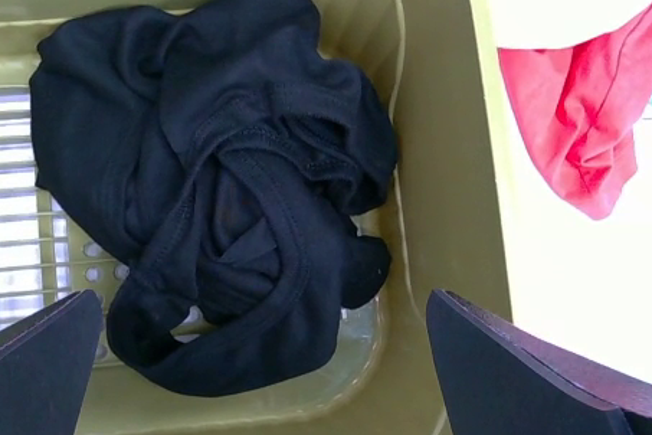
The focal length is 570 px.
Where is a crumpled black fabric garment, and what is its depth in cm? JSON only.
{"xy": [213, 185], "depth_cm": 28.6}
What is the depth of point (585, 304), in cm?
38.8
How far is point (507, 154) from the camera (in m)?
0.217
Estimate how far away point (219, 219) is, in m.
0.283
